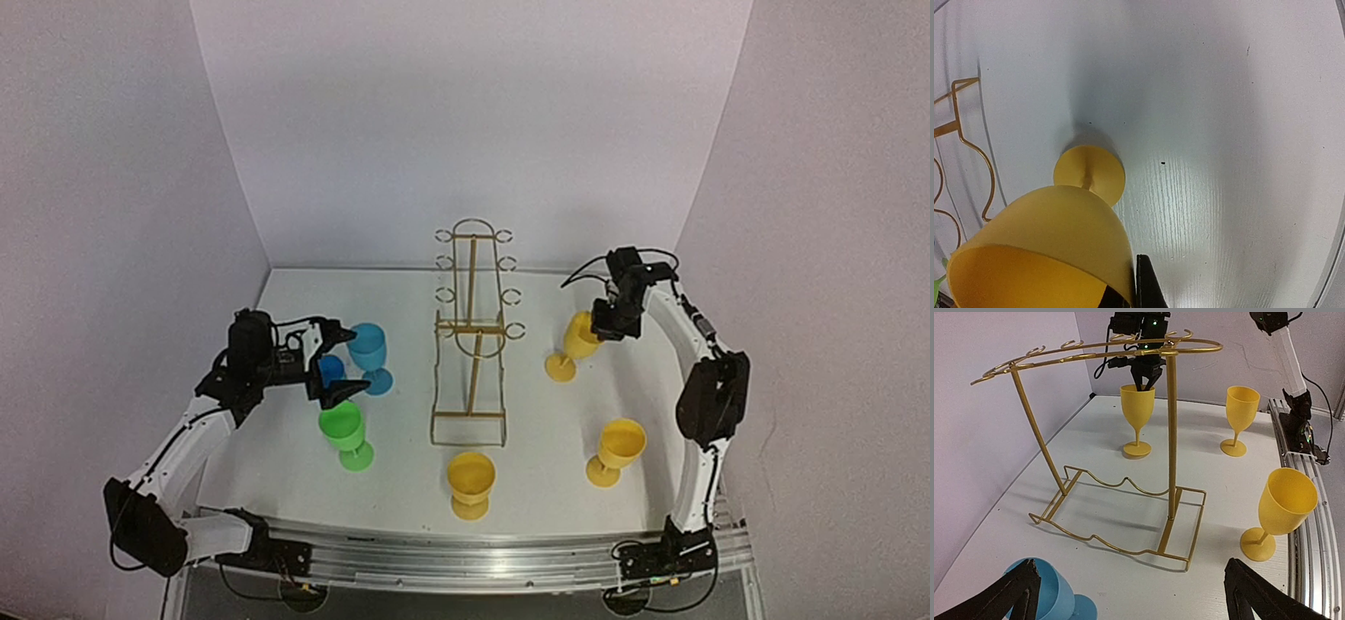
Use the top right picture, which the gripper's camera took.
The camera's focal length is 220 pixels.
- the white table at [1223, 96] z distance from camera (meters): 0.193
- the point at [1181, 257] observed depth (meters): 0.238
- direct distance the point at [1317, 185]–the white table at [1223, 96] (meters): 0.154
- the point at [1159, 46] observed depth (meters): 0.192
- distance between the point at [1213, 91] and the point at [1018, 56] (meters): 0.217
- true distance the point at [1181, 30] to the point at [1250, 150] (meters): 0.135
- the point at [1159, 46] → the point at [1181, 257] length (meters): 0.232
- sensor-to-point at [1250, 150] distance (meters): 0.199
